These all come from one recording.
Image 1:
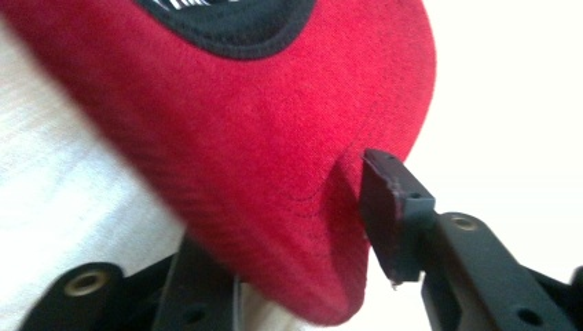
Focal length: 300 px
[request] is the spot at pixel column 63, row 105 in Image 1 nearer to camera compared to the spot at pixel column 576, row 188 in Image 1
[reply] Yes
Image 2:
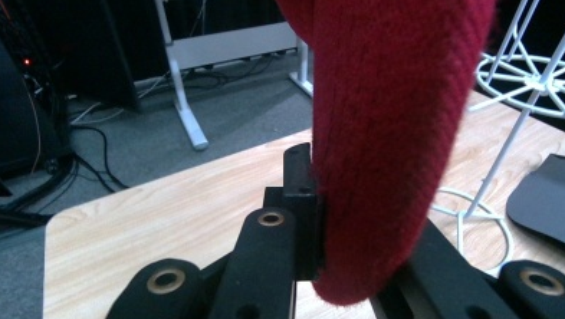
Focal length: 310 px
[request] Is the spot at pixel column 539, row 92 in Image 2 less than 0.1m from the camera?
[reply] No
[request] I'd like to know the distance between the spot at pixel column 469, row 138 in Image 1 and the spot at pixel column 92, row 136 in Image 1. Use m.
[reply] Around 0.176m, point to point.
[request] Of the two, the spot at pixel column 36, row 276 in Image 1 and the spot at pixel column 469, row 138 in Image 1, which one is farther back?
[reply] the spot at pixel column 469, row 138 in Image 1
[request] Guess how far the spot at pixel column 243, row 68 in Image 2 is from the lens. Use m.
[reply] 2.174m or so.
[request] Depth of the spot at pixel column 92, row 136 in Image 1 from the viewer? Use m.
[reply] Somewhere near 0.108m.
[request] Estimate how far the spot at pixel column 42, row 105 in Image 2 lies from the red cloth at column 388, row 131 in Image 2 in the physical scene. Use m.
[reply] approx 1.705m
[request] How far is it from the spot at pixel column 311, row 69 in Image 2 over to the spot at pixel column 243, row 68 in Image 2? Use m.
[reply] About 0.468m, straight-line.
